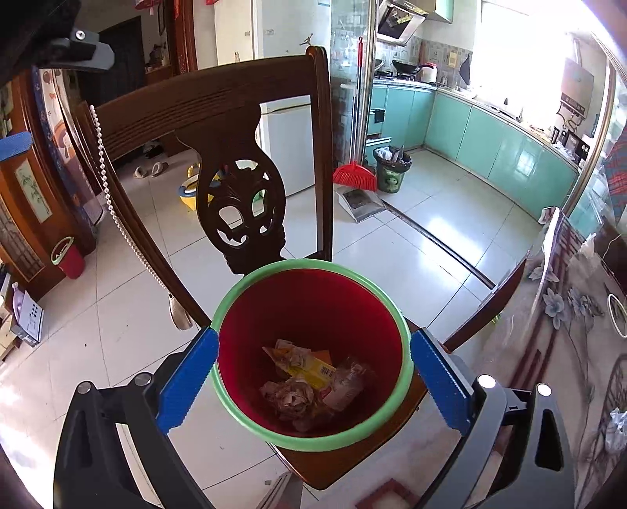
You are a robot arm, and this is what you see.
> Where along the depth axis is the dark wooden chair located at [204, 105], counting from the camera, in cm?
26.1
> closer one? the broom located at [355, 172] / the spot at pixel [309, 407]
spot at pixel [309, 407]
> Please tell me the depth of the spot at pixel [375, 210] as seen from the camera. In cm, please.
151.6
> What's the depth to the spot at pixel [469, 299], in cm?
108.8
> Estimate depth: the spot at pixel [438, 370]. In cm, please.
8.0
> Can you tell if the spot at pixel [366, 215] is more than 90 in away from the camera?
no
